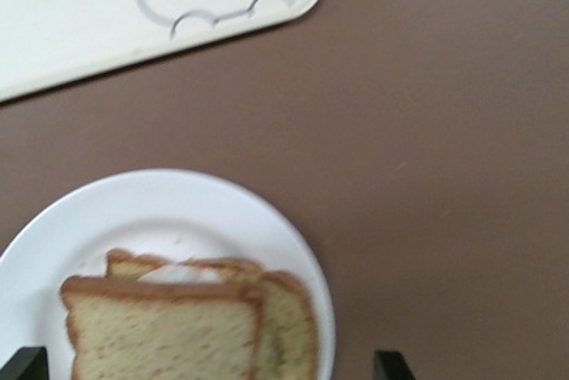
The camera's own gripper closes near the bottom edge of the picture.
How far laterally do the gripper fingers have to travel to be aligned with the bread slice at (165,352)? Round it.

left: 4 centimetres

After going 7.3 centimetres forward, am I still short of the bread slice at (165,352)? Yes or no?

yes

Does reaching the plate at (174,214) mean moving the hand left or right?

left

